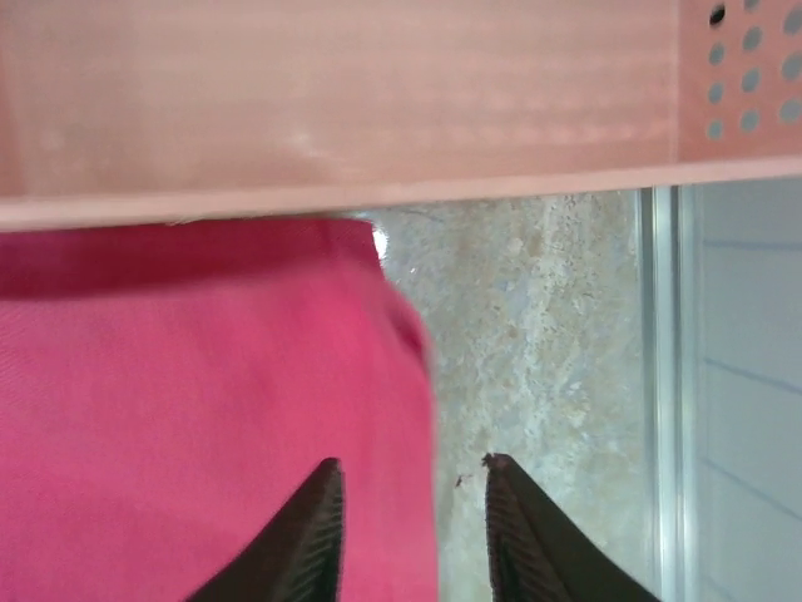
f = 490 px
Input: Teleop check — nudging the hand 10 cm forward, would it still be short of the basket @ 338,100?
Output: yes
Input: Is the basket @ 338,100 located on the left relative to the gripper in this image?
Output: yes
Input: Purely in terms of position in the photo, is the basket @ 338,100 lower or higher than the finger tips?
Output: higher
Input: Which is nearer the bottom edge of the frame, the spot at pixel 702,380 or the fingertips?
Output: the fingertips
